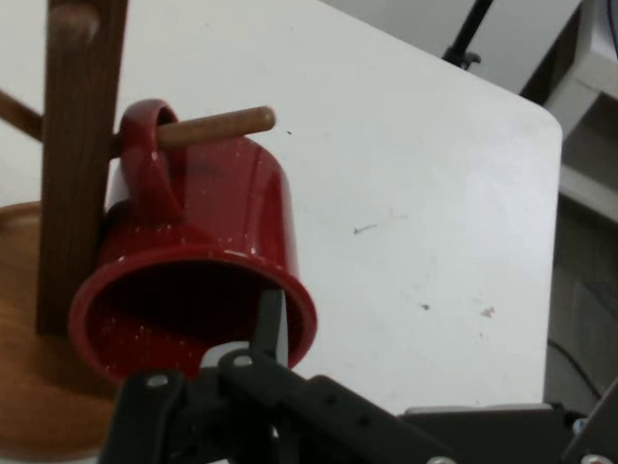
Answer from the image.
The actual distance between the tree seen at [73, 154] and the surface at [361, 69] is close to 39.6 cm.
The actual distance between the surface at [123, 8] and the surface at [616, 262] is close to 141.4 cm.
The actual distance between the surface at [16, 451] and the surface at [429, 99] is close to 44.3 cm.
The actual distance between the surface at [482, 257] and the surface at [559, 220] is close to 106.2 cm.
From the lens, the surface at [482, 257] is about 48.3 cm away.
The distance from the camera to the tree seen at [73, 154] is 24.2 cm.
The surface at [616, 262] has a depth from the camera of 141.0 cm.
